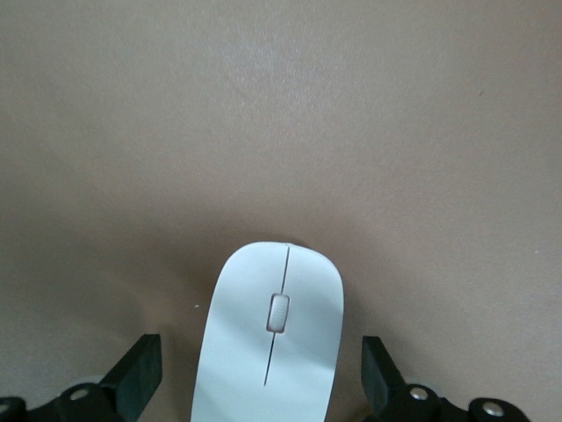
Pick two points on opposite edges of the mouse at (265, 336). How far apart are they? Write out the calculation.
Physical size ≈ 5.8 cm
Endpoints: (205, 327), (338, 347)
Apparent size = √((338 - 205)² + (347 - 327)²) = 134 px
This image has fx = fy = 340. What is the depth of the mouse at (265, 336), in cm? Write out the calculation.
Distance = focal length · physical size / apparent size = 340 · 5.8 / 134 = 14.7 cm
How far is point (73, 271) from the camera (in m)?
0.16
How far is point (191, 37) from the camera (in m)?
0.15
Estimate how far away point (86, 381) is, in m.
0.17
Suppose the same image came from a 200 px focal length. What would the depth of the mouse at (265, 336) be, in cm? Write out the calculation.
Distance = focal length · physical size / apparent size = 200 · 5.8 / 134 = 8.7 cm
